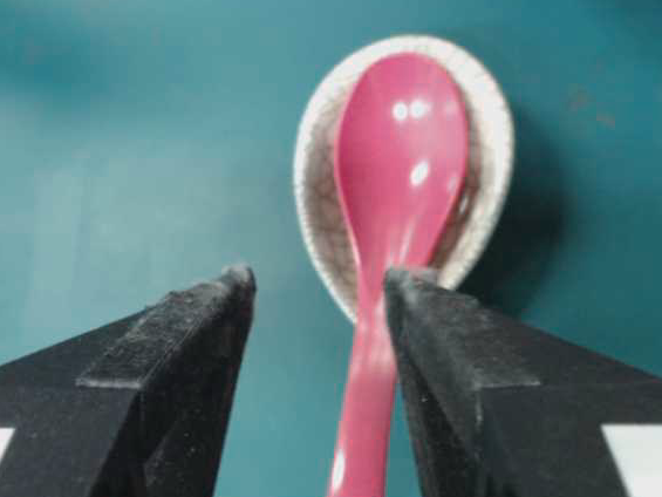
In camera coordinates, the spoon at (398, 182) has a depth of 23.6 centimeters.
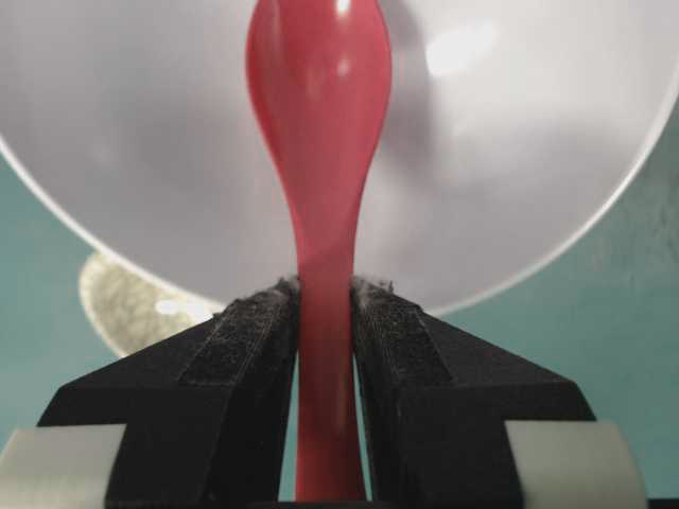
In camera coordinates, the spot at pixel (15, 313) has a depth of 31.5 centimeters.
